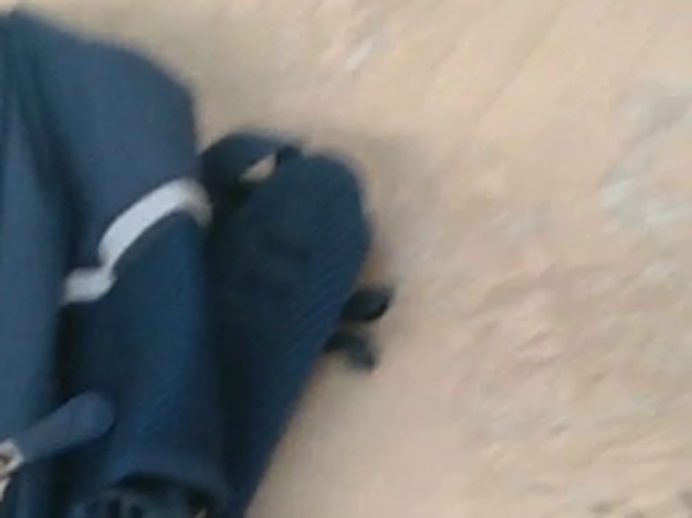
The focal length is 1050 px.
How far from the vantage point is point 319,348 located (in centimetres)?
31.5

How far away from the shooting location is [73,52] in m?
0.35

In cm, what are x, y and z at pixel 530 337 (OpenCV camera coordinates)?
(5.5, 2.4, 32.0)

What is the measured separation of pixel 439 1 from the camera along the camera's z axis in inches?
15.70

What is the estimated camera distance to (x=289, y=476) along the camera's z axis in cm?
32.2

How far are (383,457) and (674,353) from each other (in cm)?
9.0

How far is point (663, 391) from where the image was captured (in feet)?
0.98

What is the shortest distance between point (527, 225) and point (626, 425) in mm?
74

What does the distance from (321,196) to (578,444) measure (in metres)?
0.11

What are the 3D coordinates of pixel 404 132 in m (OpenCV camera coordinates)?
(0.020, -0.044, 0.375)

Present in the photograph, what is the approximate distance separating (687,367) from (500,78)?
0.411ft

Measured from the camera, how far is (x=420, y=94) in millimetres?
381

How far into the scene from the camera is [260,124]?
399 mm

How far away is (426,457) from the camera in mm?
311

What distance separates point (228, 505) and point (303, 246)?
82 mm

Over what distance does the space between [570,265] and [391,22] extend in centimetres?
12.8

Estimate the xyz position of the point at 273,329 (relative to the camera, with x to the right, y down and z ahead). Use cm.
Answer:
(-2.2, 2.1, 30.9)

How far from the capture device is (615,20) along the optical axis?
0.37 m
